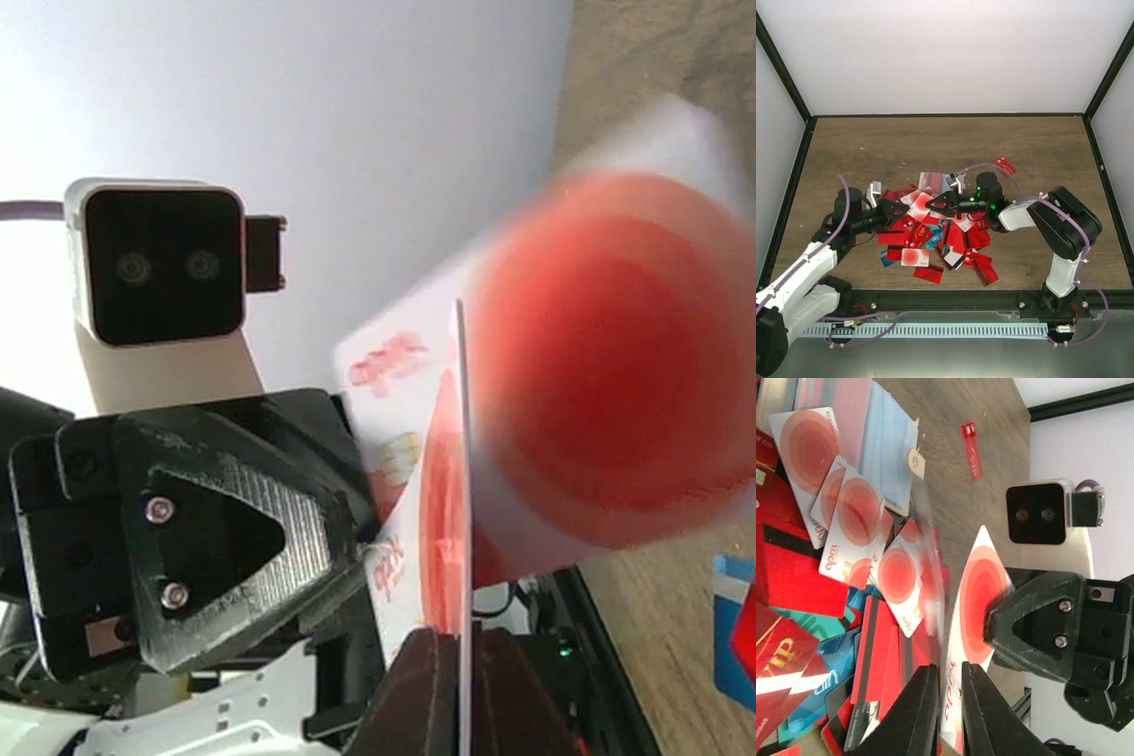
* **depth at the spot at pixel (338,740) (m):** 0.382
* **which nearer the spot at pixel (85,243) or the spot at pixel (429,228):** spot at pixel (85,243)
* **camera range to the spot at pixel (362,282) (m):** 0.650
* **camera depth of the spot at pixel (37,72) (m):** 0.576
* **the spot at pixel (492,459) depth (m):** 0.121
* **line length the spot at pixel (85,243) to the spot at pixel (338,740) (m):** 0.296
